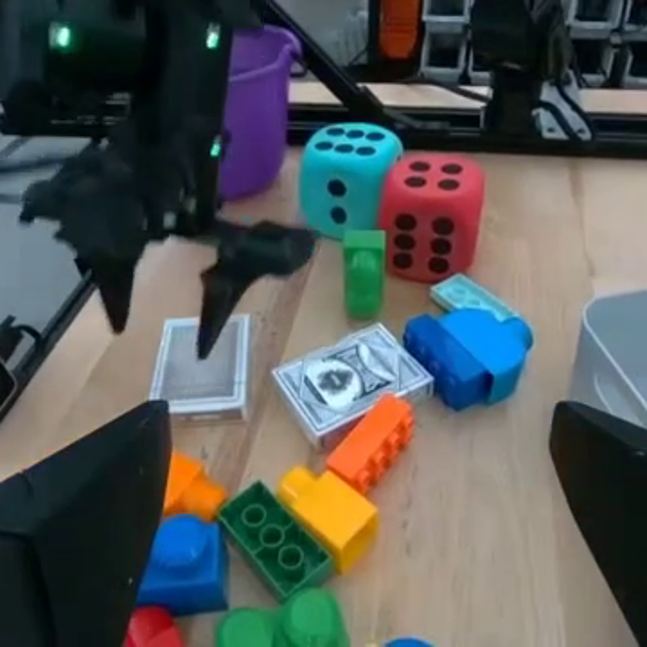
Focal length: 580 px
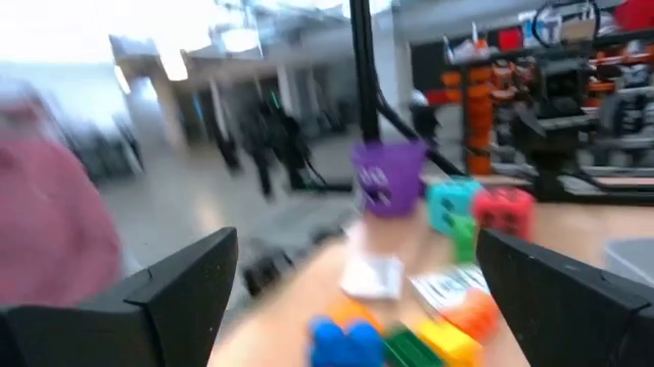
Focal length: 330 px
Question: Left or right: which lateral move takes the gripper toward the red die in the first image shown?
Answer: right

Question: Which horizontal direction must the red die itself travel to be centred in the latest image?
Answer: left

